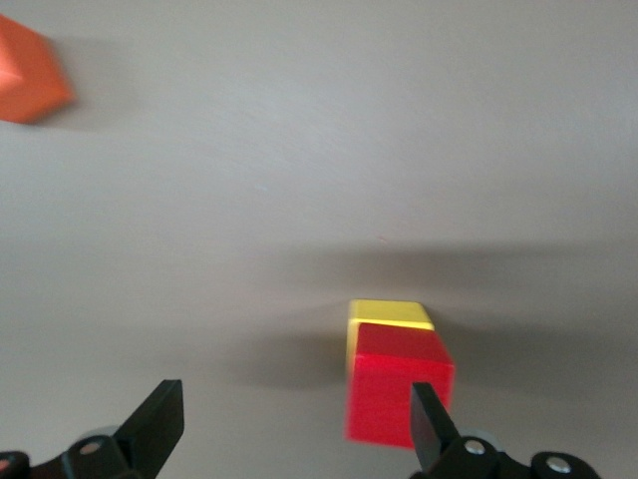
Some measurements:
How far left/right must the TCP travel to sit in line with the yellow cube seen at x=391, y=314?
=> Right by 5.5 centimeters
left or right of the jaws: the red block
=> Right
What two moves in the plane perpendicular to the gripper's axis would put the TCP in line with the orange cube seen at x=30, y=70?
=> Left by 17.8 centimeters, then up by 16.6 centimeters
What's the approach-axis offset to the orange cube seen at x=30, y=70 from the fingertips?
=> 9.8 centimeters
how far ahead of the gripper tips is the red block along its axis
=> 3.0 centimeters
